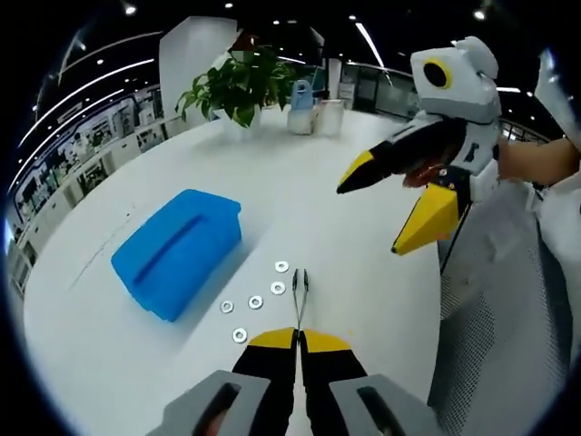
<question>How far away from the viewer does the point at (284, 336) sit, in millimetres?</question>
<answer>Along the camera's viewing axis, the point at (284, 336) is 95 mm out.</answer>
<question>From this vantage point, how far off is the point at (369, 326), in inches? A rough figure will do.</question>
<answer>The point at (369, 326) has a depth from the camera of 7 in.</answer>
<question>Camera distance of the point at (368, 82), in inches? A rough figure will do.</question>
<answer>From the viewpoint of this photo, the point at (368, 82) is 148 in away.</answer>
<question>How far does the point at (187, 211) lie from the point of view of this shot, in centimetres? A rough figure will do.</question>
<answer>The point at (187, 211) has a depth from the camera of 27 cm.</answer>
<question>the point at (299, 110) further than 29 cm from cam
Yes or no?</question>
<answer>yes</answer>
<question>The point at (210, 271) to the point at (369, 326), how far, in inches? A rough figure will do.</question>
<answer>Measured point to point, the point at (210, 271) and the point at (369, 326) are 8 in apart.</answer>
